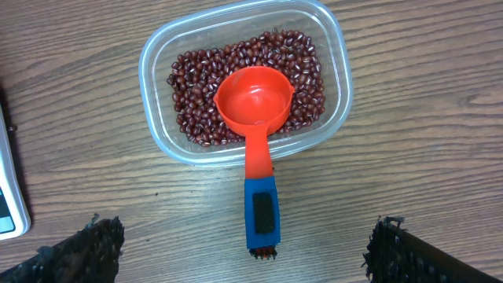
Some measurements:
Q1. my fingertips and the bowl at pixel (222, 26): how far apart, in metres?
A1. 0.166 metres

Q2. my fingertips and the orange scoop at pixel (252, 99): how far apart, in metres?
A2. 0.160 metres

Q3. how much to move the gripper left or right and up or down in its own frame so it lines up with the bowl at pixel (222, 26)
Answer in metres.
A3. left: 0.022 metres; up: 0.069 metres

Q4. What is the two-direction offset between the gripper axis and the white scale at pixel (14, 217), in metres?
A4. left: 0.245 metres; down: 0.111 metres

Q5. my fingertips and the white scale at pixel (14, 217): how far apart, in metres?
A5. 0.300 metres

